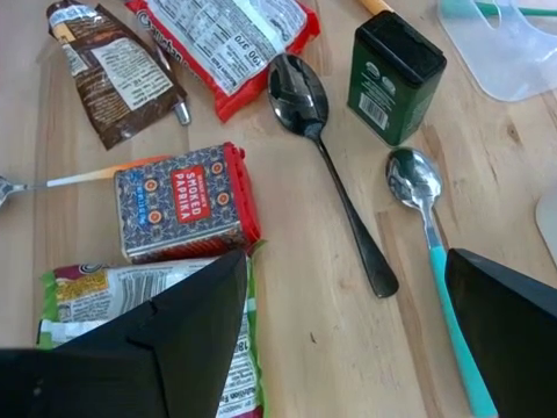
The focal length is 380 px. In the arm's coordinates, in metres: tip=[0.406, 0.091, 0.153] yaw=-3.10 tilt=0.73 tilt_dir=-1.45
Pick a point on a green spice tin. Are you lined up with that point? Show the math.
Green spice tin: at (397, 58)
Where the gripper would land, going straight down: (352, 319)
Offset right in the picture: about 0.031 m
Offset up in the picture: about 0.146 m
Picture right, in the arm's axes = (cos(yaw), sin(yaw)) = (cos(-3.10), sin(-3.10)) = (-0.999, -0.042)
Picture up, in the arm's axes = (-sin(yaw), cos(yaw)) = (0.042, -0.999)
Move = offset right * picture right + offset up * picture up = 0.031 * (-0.999, -0.042) + 0.146 * (0.042, -0.999) = (-0.025, -0.147) m
Goal = tip + move = (0.406, 0.091) + (-0.025, -0.147) = (0.381, -0.056) m
Distance to move = sqrt((-0.025)^2 + (-0.147)^2) = 0.149 m
Lined up (within 0.02 m)? 0.149 >= 0.02, so no
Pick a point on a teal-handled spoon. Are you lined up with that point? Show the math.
Teal-handled spoon: at (412, 178)
Where the gripper would land, going straight down: (352, 319)
Offset right in the picture: about 0.048 m
Offset up in the picture: about 0.101 m
Picture right, in the arm's axes = (cos(yaw), sin(yaw)) = (cos(-3.10), sin(-3.10)) = (-0.999, -0.042)
Picture up, in the arm's axes = (-sin(yaw), cos(yaw)) = (0.042, -0.999)
Move = offset right * picture right + offset up * picture up = 0.048 * (-0.999, -0.042) + 0.101 * (0.042, -0.999) = (-0.044, -0.103) m
Goal = tip + move = (0.406, 0.091) + (-0.044, -0.103) = (0.362, -0.012) m
Distance to move = sqrt((-0.044)^2 + (-0.103)^2) = 0.112 m
Lined up (within 0.02 m)? 0.112 >= 0.02, so no
